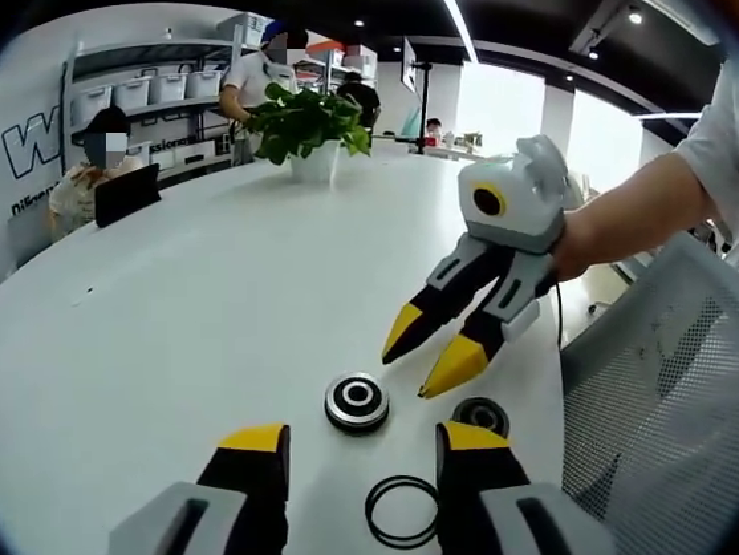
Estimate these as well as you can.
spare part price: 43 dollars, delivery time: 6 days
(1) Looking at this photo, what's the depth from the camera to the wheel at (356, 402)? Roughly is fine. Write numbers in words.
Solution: One hundred sixty-four millimetres
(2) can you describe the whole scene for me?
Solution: a big white table fills most of the view, with a couple of round black and silver parts and some thin black rings near yellow-tipped gripper fingers. someone on the right is holding another gripper over the table. behind it there's a leafy potted plant, a few people and shelves stacked with bins.
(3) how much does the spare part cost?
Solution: the spare part costs 43 dollars.
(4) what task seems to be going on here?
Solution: handling small round parts with grippers
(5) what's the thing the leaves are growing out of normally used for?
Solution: it's a pot, used for holding a growing plant.
